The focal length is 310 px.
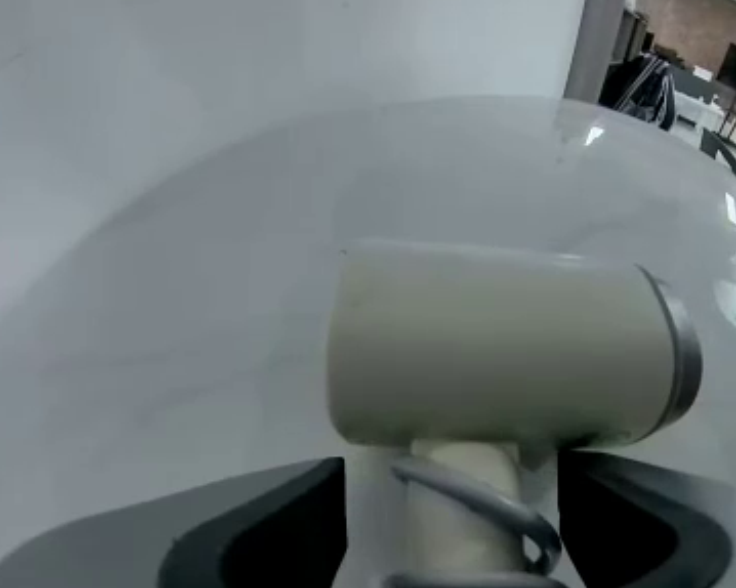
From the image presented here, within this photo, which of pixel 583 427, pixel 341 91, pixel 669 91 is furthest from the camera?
pixel 669 91

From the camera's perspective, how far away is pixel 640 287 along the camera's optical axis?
0.062 m

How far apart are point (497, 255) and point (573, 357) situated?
35 millimetres

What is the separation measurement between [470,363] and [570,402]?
2.7 cm

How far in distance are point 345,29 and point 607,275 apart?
45.5cm

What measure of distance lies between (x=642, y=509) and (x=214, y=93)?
441mm

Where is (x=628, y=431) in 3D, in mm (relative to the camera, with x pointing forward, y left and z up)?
(58, -67, -38)

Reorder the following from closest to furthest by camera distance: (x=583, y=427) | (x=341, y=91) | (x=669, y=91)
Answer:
(x=583, y=427) → (x=341, y=91) → (x=669, y=91)

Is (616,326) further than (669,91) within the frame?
No

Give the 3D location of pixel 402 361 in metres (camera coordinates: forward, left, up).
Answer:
(0.068, -0.007, -0.015)

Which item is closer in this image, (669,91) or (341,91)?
(341,91)

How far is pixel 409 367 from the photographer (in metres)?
0.068

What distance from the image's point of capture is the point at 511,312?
2.52 inches

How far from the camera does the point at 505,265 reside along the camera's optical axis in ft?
0.246

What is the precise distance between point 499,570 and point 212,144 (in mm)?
426

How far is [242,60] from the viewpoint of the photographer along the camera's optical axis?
30.9 cm

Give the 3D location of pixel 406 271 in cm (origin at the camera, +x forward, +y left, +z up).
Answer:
(7.5, -0.9, 0.6)

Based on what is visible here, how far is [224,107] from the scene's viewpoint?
0.327 meters

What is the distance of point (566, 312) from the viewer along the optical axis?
2.43 inches

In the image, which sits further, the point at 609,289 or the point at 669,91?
the point at 669,91

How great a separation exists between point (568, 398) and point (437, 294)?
1.58 inches

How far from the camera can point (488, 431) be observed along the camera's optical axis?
2.85 inches

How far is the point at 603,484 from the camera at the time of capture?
0.153 feet
